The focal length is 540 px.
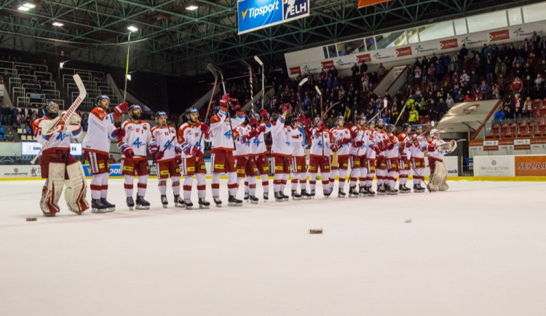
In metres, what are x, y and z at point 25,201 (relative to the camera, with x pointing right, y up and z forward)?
(-4.84, -0.85, 10.52)

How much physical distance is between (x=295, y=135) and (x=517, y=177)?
963 centimetres

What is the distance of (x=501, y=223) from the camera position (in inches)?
238

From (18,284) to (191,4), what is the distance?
20.6 metres

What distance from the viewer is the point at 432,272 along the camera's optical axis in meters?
3.45

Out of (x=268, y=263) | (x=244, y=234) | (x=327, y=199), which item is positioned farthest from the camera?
(x=327, y=199)

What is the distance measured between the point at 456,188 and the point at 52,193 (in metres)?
10.1

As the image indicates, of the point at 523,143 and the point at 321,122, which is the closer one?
the point at 321,122

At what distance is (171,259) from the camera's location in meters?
4.00

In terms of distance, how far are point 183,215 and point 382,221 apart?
279 centimetres

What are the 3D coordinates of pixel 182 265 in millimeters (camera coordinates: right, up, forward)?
(-633, -750, 3766)

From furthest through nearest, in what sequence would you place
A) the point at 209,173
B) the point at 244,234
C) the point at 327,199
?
1. the point at 209,173
2. the point at 327,199
3. the point at 244,234

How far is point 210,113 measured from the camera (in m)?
31.1

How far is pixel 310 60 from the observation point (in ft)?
99.1

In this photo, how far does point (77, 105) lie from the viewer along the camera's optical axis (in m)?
7.55

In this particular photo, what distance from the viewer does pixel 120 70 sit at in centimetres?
2894

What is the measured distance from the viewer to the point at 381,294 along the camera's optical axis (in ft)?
9.55

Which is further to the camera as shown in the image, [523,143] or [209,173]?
[209,173]

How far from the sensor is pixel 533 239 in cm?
482

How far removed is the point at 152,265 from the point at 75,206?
417 cm

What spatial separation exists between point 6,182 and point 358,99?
1553 centimetres

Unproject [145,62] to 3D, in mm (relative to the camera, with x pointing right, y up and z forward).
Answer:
(-7600, 5695, 32062)

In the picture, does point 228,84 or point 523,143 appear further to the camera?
point 228,84
